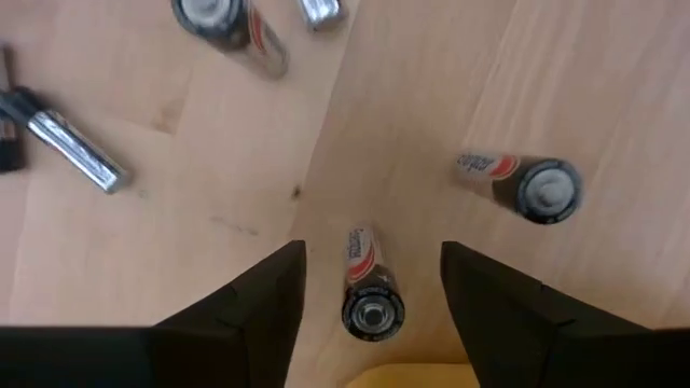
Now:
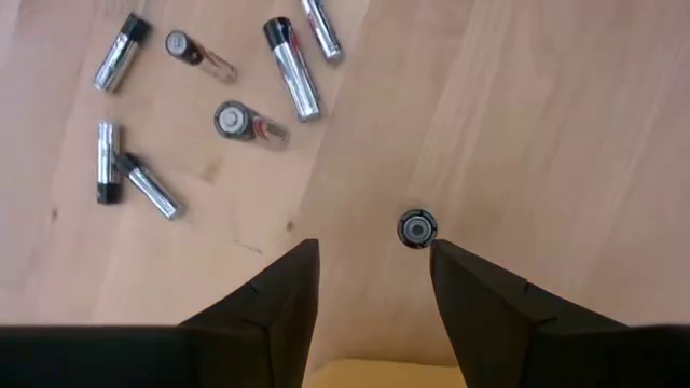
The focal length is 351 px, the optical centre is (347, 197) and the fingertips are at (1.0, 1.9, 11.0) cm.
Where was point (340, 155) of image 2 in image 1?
[368, 87]
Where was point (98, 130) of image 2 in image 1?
out of view
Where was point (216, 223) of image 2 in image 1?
[182, 194]
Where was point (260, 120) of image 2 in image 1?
[254, 10]
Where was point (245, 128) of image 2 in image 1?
[234, 19]
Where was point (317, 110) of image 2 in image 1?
[337, 9]
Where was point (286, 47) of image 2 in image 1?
out of view
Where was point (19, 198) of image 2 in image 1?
out of view
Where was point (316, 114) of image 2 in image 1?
[335, 17]
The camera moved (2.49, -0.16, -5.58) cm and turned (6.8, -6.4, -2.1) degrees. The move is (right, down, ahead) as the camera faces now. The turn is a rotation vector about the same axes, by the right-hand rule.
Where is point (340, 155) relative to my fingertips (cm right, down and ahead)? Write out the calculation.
Match in image 1: (368, 87)
Lens distortion: small
Without the rotation = (368, 87) rotated by (-6.8, 6.4, 2.1) degrees = (410, 132)
Parallax in x = 410 − 340 = 70 px
Pixels from centre = 410 − 347 = 63 px
Depth = (focal length × move right − pixels from centre × move ahead) / parallax = (351 × 2.49 − 63 × (-5.58)) / 70 = (873.99 − (-351.54)) / 70 = 1225.53 / 70 = 17.5 cm
Right of the camera = (x − centre x) × depth / focal length = (340 − 347) × 17.5 / 351 = -0.3 cm
Down from the camera = (y − centre y) × depth / focal length = (155 − 197) × 17.5 / 351 = -2.1 cm
From the fingertips = (right, down, depth) − fingertips = (-0.3, -2.1, 17.5) − (1.0, 1.9, 11.0) = (-1.3, -4.0, 6.5) cm
If I closed now, would that point be between the fingertips? no
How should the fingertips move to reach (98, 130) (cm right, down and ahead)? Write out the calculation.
Match in image 1: out of view, so can't triangulate
Depth by eye ≈ 18.0 cm
Right of the camera ≈ -13.0 cm
Down from the camera ≈ -3.5 cm
From the fingertips = (right, down, depth) − fingertips = (-13.0, -3.5, 18.0) − (1.0, 1.9, 11.0) = (-14.0, -5.4, 7.0) cm
If I closed now, would that point be between the fingertips? no
